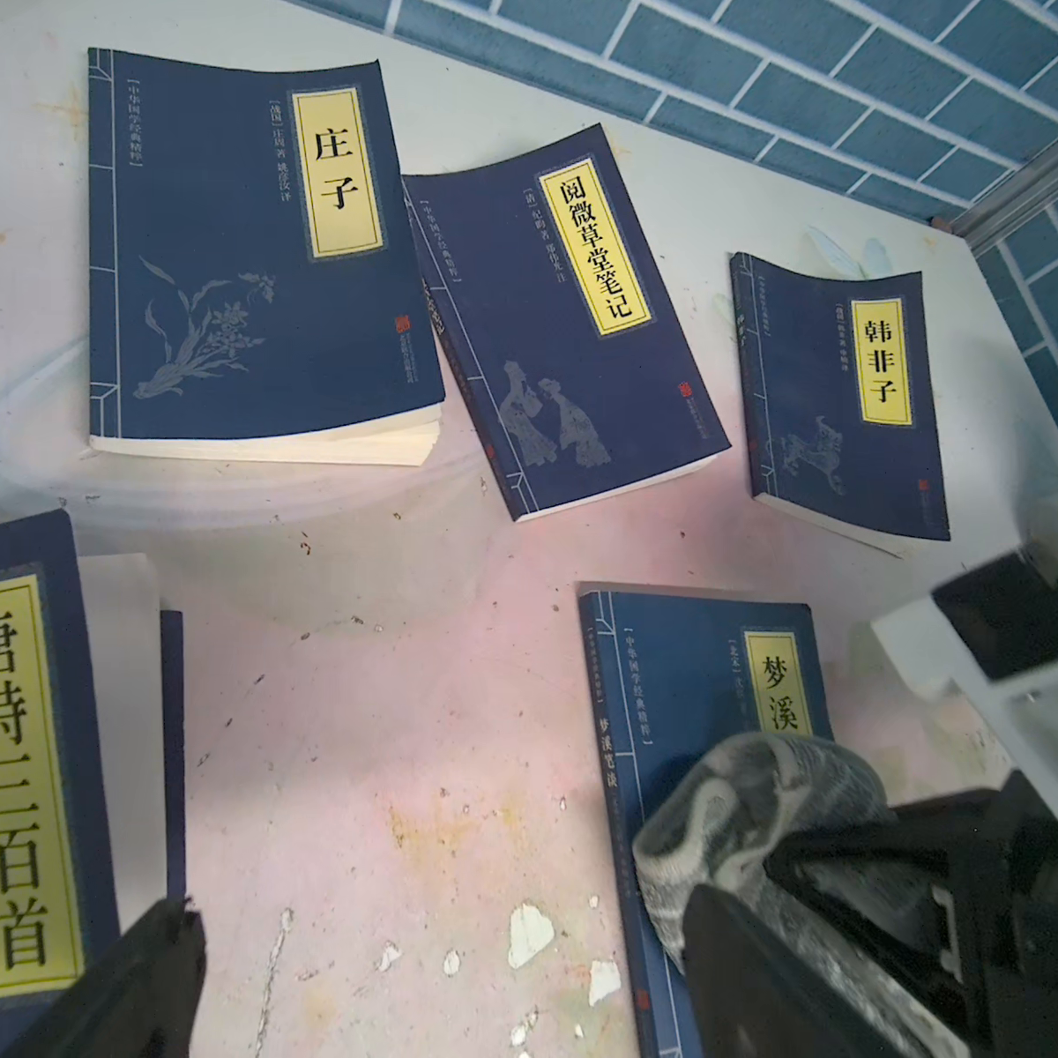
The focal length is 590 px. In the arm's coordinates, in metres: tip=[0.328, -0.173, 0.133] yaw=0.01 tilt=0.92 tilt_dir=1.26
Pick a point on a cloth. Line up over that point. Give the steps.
Cloth: pixel (741, 805)
Spot straight below the gripper: (303, 863)
Offset right in the image ≈ 0.164 m
Offset up in the image ≈ 0.017 m
Image right, in the arm's axes = (cos(yaw), sin(yaw)) = (cos(0.01), sin(0.01)) = (1.000, 0.010)
Image up, in the arm's axes = (-sin(yaw), cos(yaw)) = (-0.010, 1.000)
Move = offset right × image right + offset up × image up = 0.164 × (1.000, 0.010) + 0.017 × (-0.010, 1.000) = (0.164, 0.019) m
New position = tip + move = (0.328, -0.173) + (0.164, 0.019) = (0.492, -0.154) m
Length of the move = √(0.164² + 0.019²) = 0.165 m
Lined up before the move (within 0.02 m)? 0.165 ≥ 0.02, so no
